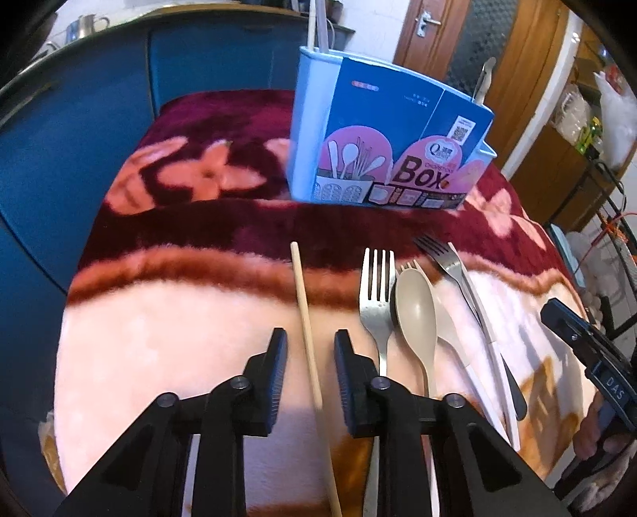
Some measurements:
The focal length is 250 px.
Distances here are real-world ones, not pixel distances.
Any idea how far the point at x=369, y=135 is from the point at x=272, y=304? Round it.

about 12 centimeters

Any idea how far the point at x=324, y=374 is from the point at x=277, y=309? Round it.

about 4 centimeters

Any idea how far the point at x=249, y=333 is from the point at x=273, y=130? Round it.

about 23 centimeters

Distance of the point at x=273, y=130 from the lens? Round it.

about 25 centimeters

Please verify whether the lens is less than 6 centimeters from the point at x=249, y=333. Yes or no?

no

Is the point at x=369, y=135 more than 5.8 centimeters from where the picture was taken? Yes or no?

yes

